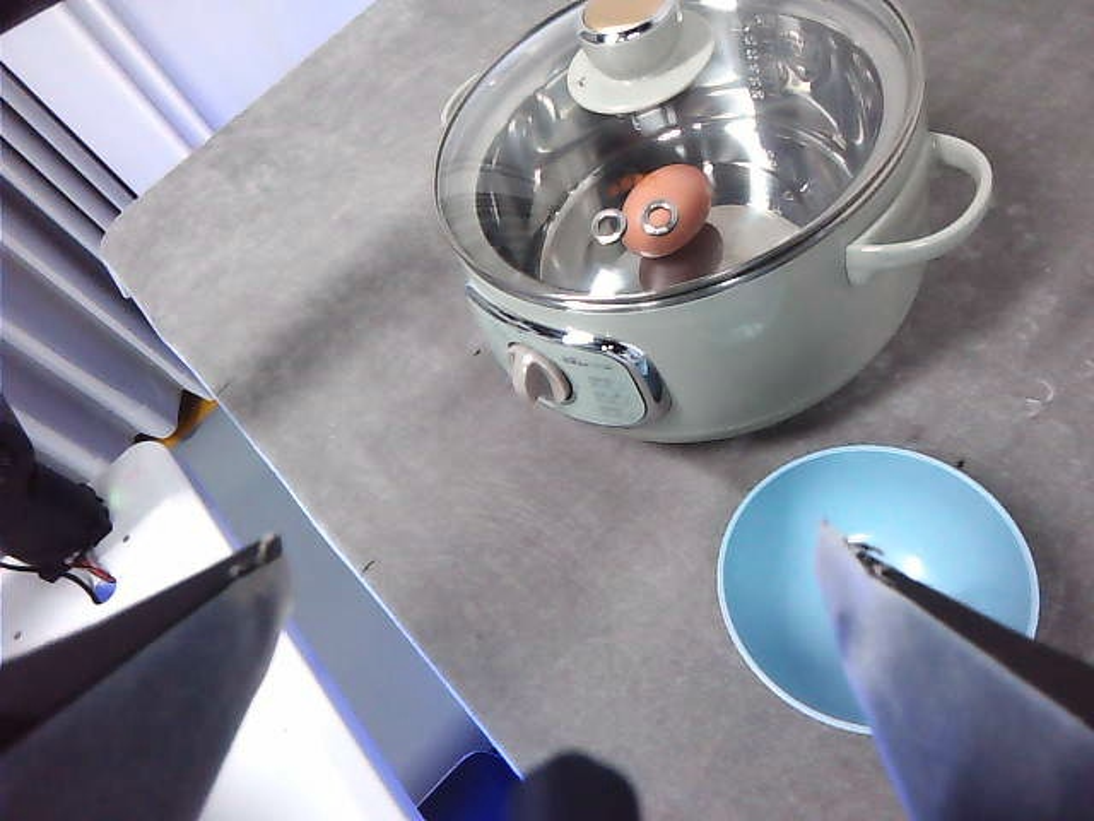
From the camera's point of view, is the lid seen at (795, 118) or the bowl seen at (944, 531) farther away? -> The lid.
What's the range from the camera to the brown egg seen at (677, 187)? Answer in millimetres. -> The brown egg seen at (677, 187) sits about 413 millimetres away.
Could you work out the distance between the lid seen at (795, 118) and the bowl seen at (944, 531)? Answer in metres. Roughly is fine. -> It comes to 0.23 metres.
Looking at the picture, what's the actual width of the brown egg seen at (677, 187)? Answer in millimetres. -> Just about 55 millimetres.
